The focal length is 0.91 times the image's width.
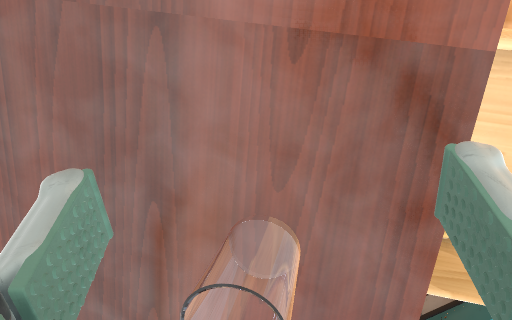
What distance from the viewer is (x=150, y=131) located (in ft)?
1.232

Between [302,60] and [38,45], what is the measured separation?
20.8cm

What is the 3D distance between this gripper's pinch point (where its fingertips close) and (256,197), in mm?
242

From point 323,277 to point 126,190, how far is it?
182 millimetres

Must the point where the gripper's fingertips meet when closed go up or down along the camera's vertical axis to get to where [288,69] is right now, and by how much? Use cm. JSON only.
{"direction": "up", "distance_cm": 7.3}

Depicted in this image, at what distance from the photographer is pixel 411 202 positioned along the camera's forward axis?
35.0 centimetres

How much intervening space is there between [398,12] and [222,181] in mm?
180

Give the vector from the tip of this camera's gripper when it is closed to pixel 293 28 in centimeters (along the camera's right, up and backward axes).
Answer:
(2.2, 9.9, -18.6)

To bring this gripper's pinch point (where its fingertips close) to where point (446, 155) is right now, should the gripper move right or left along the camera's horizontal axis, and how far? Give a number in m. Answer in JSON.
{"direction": "right", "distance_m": 0.047}

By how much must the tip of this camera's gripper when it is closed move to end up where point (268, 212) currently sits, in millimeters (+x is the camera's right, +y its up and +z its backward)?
(6, -34, -244)

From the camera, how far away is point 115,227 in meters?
0.419

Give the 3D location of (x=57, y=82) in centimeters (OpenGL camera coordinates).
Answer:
(-15.9, 6.2, -37.7)

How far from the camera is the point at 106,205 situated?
0.412m

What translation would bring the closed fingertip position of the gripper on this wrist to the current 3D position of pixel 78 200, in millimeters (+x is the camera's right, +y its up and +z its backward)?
(-50, -2, 14)

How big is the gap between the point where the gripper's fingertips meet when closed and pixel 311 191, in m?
0.233

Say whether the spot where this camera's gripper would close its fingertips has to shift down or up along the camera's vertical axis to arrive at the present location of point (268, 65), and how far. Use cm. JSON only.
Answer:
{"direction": "up", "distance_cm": 7.6}

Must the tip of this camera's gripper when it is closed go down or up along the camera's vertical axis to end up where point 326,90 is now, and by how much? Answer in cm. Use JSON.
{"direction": "up", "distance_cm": 5.8}

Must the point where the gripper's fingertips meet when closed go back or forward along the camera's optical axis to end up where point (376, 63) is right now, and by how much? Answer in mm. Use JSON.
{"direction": "forward", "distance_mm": 183}

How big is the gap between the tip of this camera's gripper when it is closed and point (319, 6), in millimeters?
212

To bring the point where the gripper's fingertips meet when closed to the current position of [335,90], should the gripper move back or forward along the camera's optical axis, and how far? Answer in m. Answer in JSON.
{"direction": "forward", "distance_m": 0.195}
